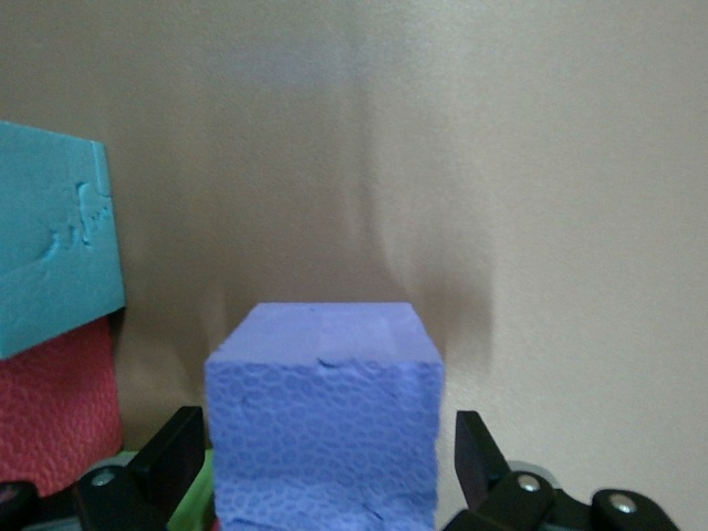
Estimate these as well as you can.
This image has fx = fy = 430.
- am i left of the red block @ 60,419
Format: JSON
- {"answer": false}
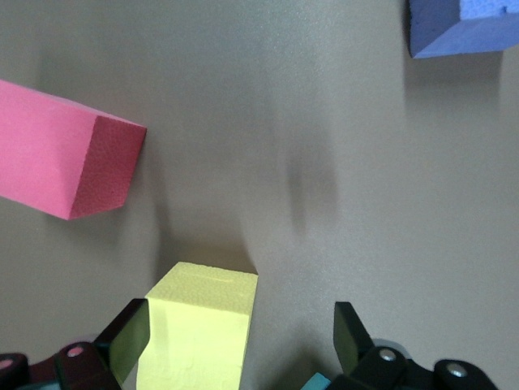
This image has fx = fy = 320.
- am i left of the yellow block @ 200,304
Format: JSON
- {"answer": false}
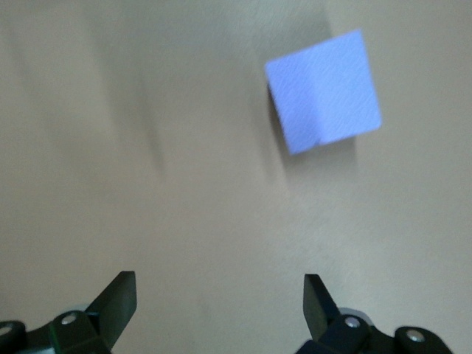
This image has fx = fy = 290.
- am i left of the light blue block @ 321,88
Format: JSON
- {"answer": true}
